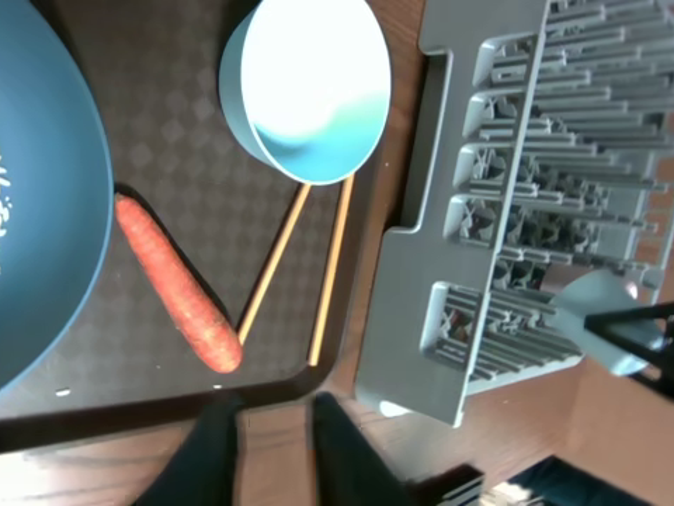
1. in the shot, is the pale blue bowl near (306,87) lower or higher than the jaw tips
higher
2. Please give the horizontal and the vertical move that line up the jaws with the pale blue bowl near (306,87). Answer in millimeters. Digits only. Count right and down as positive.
(23, -37)
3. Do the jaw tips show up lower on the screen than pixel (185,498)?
no
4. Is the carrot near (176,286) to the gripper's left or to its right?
left
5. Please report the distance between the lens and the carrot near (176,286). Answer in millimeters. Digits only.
267
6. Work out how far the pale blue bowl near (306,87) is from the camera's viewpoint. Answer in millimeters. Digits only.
315
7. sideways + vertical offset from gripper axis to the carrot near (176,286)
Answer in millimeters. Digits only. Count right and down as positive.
(-57, 62)
